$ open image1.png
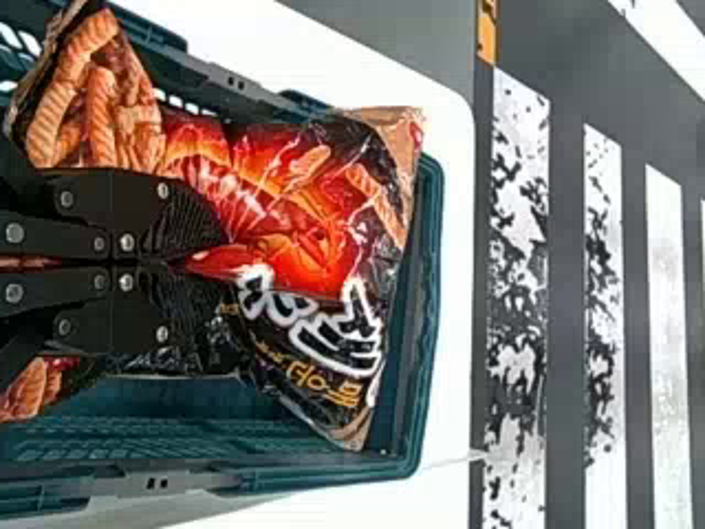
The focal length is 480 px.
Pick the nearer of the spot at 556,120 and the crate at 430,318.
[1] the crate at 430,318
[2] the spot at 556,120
[1] the crate at 430,318
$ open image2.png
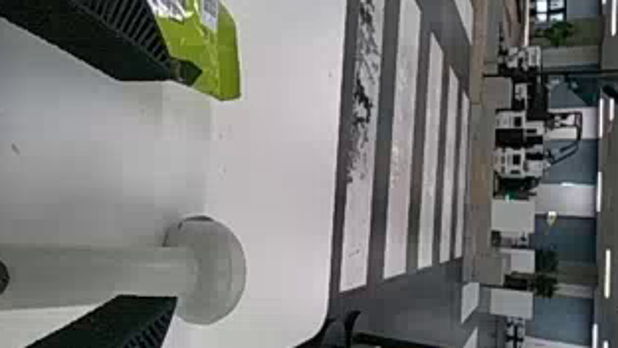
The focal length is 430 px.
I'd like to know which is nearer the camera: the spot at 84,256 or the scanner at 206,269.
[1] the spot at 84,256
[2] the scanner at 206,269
[1] the spot at 84,256
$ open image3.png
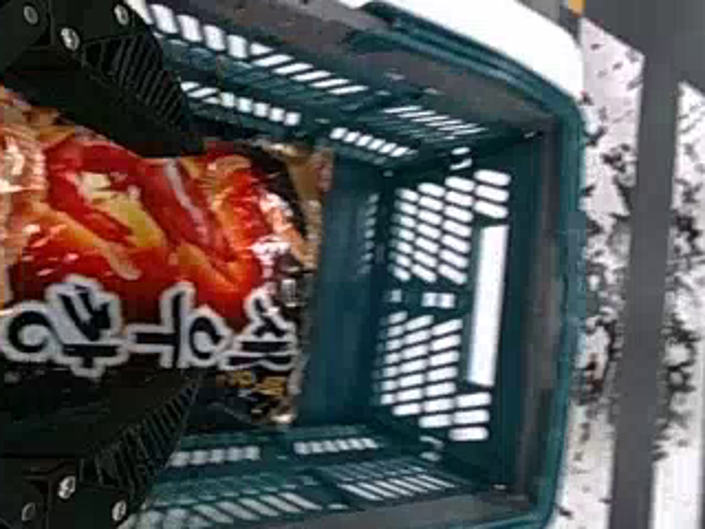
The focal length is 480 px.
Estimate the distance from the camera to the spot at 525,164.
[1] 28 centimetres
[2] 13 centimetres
[1] 28 centimetres
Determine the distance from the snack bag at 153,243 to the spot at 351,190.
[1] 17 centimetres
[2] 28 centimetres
[1] 17 centimetres
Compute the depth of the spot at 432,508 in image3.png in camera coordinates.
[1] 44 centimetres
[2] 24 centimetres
[2] 24 centimetres
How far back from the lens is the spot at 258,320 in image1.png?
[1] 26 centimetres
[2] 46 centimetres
[1] 26 centimetres
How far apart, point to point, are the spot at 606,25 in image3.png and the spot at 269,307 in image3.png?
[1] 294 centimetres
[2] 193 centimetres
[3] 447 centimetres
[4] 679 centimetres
[2] 193 centimetres
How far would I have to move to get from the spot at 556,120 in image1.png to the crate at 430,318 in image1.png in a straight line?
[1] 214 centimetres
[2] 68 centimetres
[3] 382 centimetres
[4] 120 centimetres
[1] 214 centimetres
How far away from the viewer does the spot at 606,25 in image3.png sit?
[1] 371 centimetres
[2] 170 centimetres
[2] 170 centimetres
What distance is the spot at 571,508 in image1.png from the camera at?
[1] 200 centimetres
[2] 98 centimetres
[1] 200 centimetres
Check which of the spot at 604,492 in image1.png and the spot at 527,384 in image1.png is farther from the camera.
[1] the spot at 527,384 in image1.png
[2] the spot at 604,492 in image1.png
[2] the spot at 604,492 in image1.png
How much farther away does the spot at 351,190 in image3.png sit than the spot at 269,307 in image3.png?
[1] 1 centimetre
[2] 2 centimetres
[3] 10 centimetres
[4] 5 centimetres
[3] 10 centimetres
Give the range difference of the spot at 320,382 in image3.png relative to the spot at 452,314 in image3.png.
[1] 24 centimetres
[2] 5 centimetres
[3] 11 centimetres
[2] 5 centimetres
